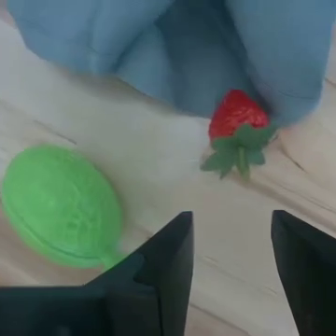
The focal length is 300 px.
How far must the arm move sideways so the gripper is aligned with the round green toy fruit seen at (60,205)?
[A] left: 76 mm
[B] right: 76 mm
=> [A] left: 76 mm
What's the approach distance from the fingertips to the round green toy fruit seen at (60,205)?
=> 27 mm
